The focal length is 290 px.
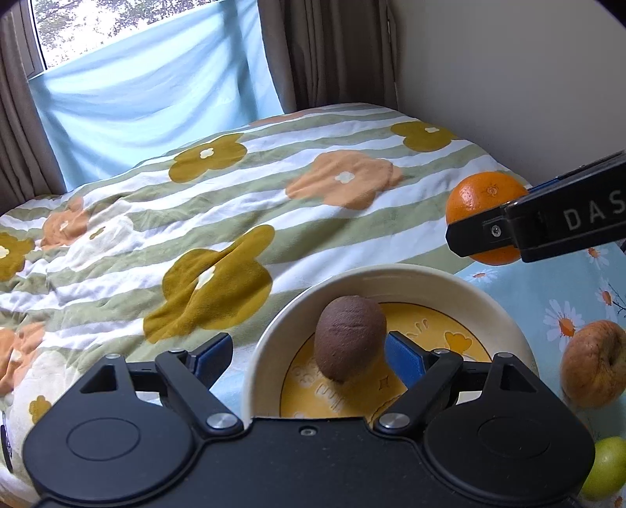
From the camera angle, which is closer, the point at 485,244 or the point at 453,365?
the point at 453,365

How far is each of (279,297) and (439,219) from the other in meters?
0.356

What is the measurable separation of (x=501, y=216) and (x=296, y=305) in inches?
5.73

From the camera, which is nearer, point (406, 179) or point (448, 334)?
point (448, 334)

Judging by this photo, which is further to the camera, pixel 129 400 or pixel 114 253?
pixel 114 253

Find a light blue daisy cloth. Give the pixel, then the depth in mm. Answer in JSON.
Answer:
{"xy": [548, 297], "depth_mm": 214}

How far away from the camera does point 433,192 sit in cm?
60.1

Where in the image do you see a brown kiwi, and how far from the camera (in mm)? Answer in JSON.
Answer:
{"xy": [349, 337], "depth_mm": 178}

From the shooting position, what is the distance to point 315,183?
2.228 ft

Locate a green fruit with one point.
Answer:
(608, 473)

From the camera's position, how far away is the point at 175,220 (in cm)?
66.3

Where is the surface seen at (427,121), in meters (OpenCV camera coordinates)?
(0.505, -0.634, 1.042)

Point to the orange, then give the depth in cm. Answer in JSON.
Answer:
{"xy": [479, 195], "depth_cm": 13.0}

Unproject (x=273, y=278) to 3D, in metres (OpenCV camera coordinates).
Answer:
(-0.059, 0.013, 0.495)

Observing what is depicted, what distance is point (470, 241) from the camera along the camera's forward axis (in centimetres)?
11.6

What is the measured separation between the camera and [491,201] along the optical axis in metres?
0.124

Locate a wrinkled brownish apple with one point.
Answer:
(593, 364)

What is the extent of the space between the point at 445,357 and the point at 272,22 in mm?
1269

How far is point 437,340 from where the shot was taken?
0.201m

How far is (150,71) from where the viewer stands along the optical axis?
2.916 feet

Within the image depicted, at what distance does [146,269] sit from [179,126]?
879mm

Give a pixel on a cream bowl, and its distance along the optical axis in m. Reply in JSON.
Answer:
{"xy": [391, 274], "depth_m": 0.218}

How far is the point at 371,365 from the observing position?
0.586 ft
